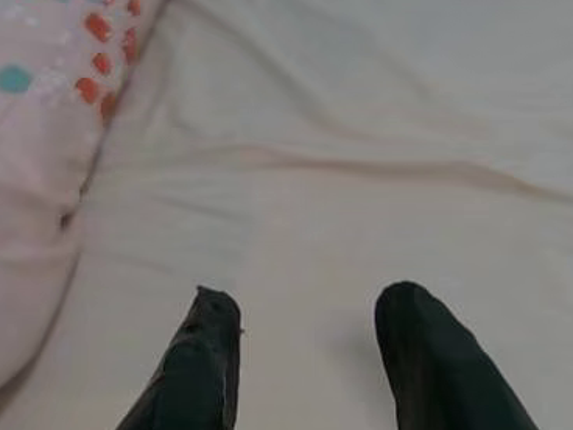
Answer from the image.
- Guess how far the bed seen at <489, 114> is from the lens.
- About 24.8 in
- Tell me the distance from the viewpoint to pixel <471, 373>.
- About 3.0 in
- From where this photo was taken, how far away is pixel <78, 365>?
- About 17.8 in
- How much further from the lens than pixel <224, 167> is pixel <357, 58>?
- About 4.3 in
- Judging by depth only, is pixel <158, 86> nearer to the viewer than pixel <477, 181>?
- No
